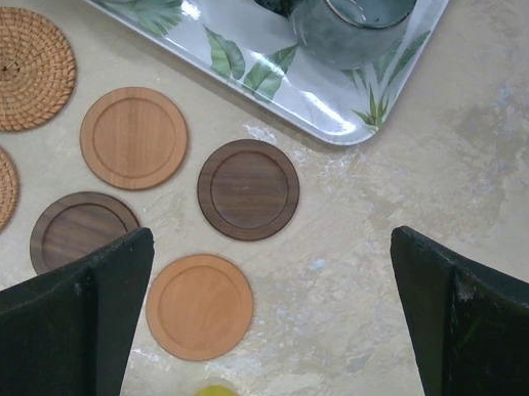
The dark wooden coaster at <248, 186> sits 20.9 cm from the gripper's fingertips.
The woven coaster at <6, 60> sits 31.8 cm from the gripper's fingertips.
